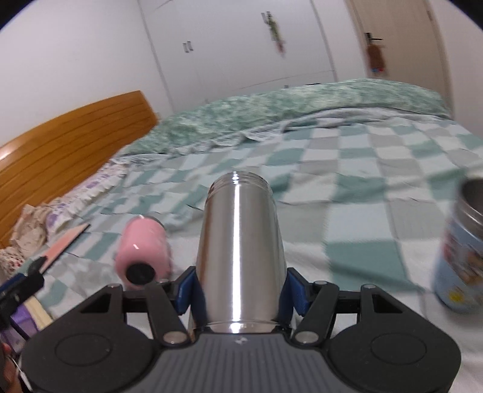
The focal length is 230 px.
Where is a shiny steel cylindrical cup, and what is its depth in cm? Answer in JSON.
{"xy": [240, 251], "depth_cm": 11.6}
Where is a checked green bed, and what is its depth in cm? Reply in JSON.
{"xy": [362, 218], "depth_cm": 29.6}
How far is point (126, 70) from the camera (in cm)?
154.2
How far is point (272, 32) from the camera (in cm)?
144.3
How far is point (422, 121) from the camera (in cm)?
56.6
